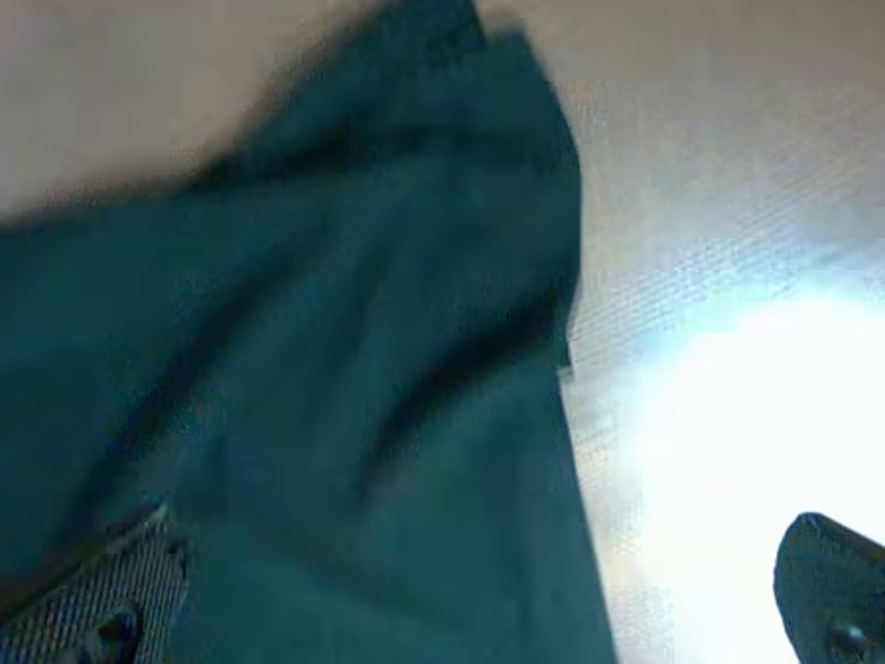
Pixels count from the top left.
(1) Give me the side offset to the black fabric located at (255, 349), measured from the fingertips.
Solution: For the black fabric located at (255, 349): 0.107 m left.
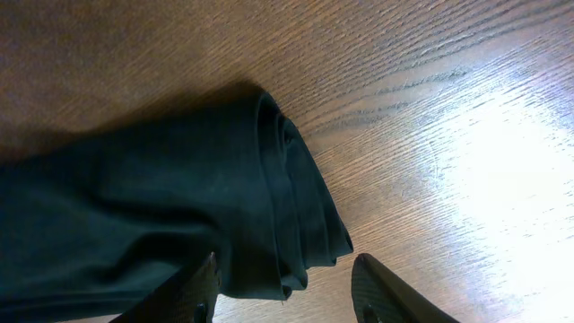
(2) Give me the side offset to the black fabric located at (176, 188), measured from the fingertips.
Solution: For the black fabric located at (176, 188): 0.067 m left.
